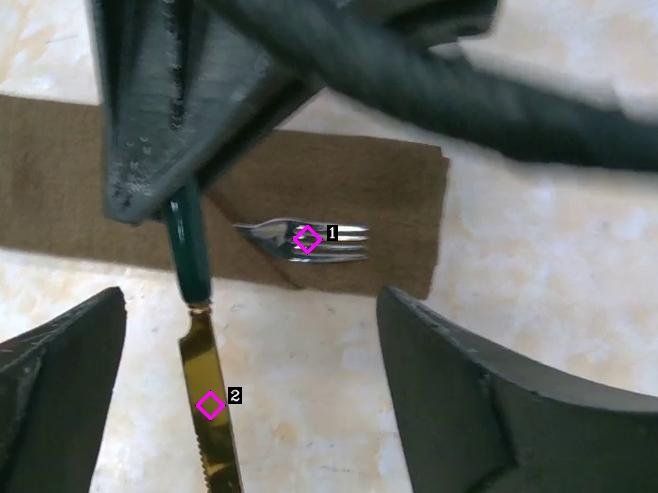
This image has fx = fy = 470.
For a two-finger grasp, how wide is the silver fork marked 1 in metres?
0.023
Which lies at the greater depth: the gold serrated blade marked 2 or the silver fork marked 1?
silver fork
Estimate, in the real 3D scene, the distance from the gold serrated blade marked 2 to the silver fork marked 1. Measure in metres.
0.124
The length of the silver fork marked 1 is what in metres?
0.067
